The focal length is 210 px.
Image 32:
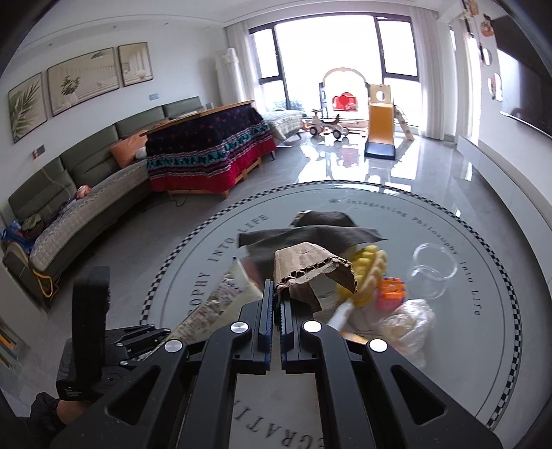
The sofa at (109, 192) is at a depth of 1302mm.
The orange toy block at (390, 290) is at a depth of 269mm.
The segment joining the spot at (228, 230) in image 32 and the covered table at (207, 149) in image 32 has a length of 1008mm.
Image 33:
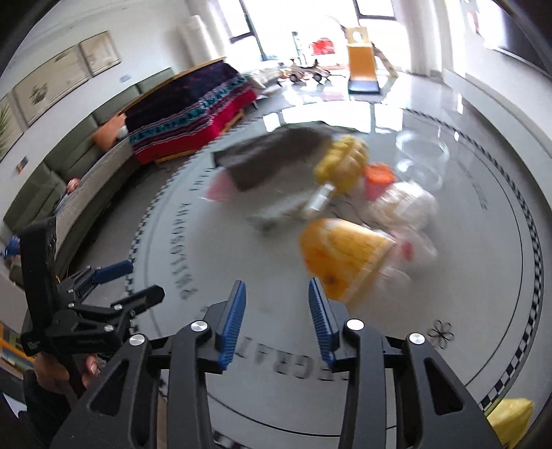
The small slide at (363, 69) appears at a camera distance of 1762mm.
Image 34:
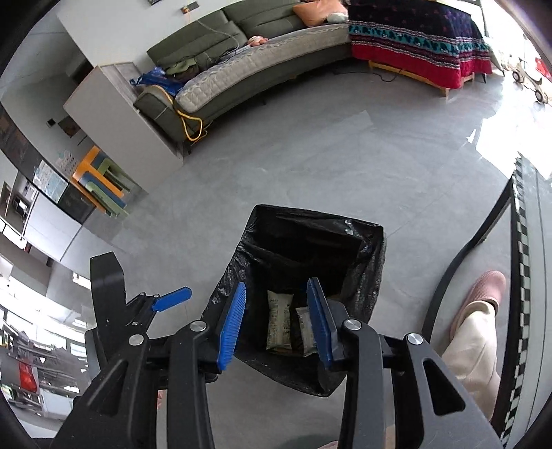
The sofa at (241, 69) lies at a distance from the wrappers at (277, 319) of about 1361mm.
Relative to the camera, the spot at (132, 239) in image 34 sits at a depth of 1187mm.
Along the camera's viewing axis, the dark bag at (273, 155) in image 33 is 297mm out.
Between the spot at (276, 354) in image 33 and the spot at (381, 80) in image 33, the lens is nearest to the spot at (276, 354) in image 33.
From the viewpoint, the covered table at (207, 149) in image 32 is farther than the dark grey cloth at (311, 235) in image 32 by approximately 938mm.
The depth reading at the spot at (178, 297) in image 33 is 254mm.
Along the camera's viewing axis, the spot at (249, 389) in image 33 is 165mm out.
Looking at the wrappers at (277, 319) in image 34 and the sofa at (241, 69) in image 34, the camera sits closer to the wrappers.
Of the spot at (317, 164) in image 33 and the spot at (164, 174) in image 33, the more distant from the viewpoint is the spot at (164, 174) in image 33.
